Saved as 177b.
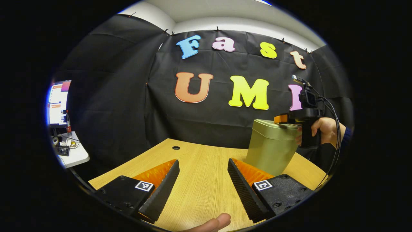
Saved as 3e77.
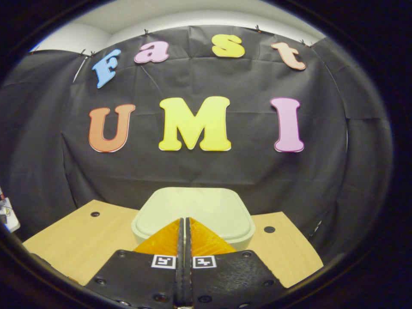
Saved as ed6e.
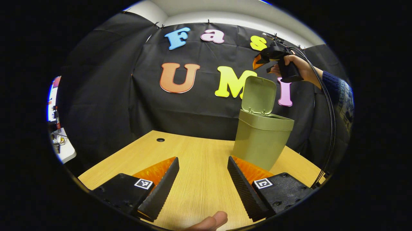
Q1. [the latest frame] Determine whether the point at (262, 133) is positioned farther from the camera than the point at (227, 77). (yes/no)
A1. No.

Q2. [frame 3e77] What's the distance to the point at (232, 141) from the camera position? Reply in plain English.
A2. The distance from the camera to the point at (232, 141) comes out to 63.6cm.

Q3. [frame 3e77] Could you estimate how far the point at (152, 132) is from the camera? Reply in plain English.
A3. Relative to the camera, the point at (152, 132) sits at a depth of 64.1cm.

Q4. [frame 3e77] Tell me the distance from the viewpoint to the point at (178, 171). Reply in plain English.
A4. Seen from the camera, the point at (178, 171) lies at a depth of 65.8cm.

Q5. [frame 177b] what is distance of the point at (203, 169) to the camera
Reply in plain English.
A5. Seen from the camera, the point at (203, 169) lies at a depth of 42.9cm.

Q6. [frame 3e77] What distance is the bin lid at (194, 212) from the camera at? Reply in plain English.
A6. The bin lid at (194, 212) appears at a camera distance of 21.9cm.

